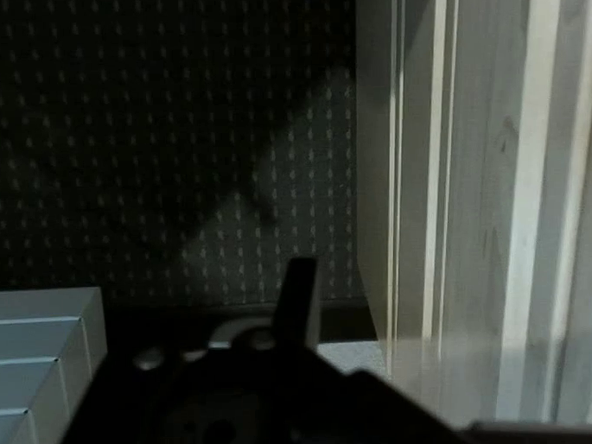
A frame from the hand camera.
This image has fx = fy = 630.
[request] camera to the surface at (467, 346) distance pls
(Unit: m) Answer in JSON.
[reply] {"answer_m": 0.297}
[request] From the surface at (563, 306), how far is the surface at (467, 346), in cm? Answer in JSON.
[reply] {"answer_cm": 11.7}
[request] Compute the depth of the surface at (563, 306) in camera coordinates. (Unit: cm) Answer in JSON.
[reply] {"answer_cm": 18.4}
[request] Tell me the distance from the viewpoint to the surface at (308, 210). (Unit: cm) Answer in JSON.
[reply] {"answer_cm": 89.0}
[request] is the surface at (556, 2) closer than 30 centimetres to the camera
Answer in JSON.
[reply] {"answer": true}
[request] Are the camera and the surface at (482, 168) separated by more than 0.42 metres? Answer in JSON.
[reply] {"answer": false}
